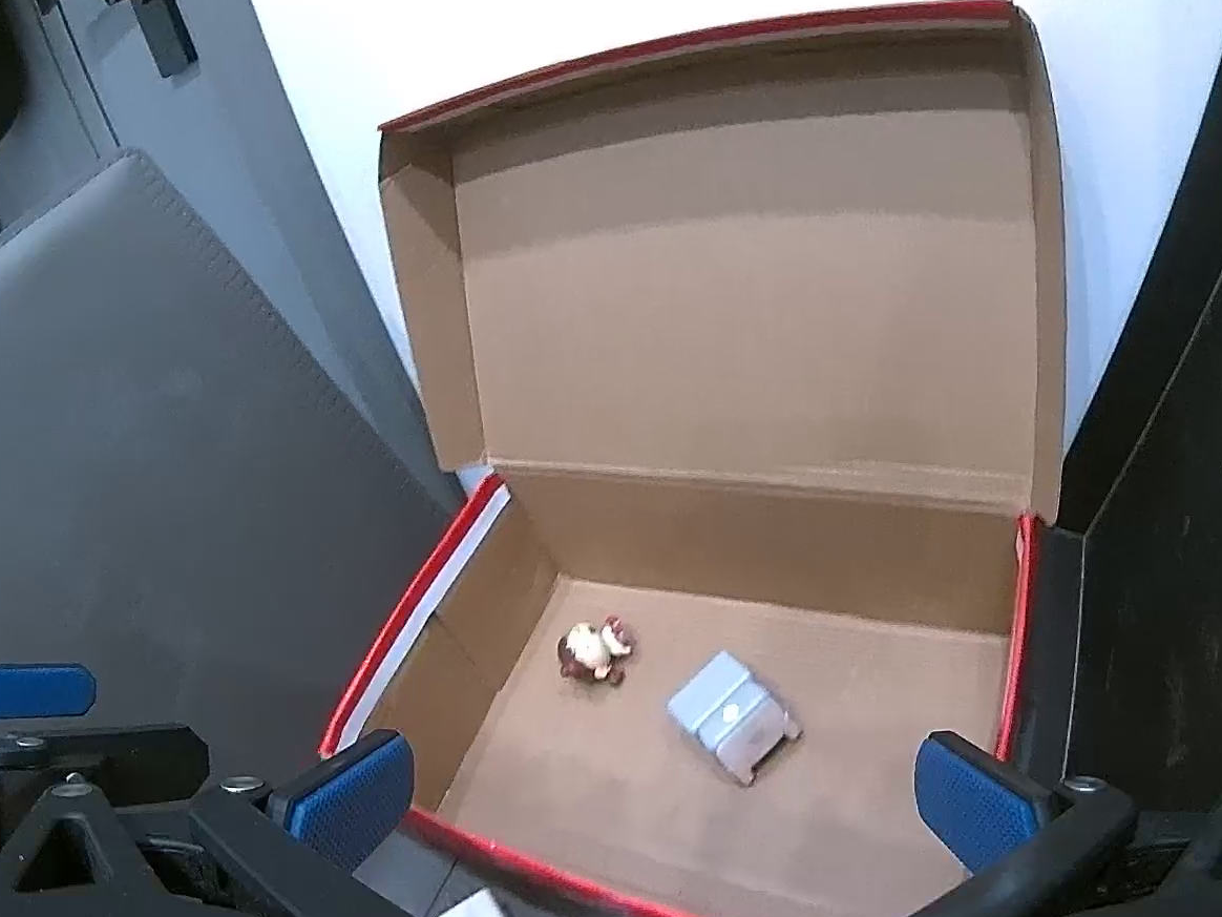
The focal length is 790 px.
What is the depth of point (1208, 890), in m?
0.06
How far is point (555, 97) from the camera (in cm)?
35.1
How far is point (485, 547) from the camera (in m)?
0.47
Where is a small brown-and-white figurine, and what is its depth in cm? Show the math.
Position in the image: (589, 652)
Endpoints: (559, 643), (631, 653)
Size in the image = sqrt((631 - 559)^2 + (653 - 643)^2) = 73 px
Actual size ≈ 4.5 cm
Distance from the camera = focal length * actual size / size in the image = 790 * 4.5 / 73 = 48.7 cm
